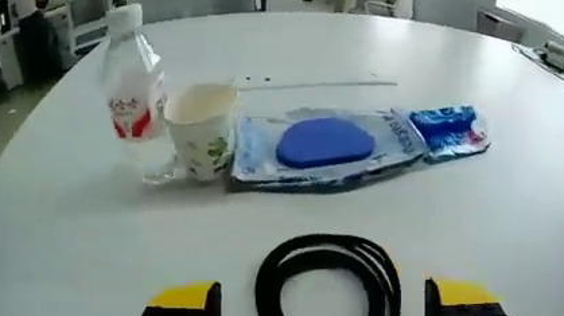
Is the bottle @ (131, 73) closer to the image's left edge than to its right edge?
Yes.
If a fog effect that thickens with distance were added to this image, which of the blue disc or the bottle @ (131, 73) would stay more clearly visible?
The bottle.
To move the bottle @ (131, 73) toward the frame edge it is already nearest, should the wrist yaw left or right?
Right.
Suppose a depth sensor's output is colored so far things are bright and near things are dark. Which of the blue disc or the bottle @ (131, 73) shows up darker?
The bottle.
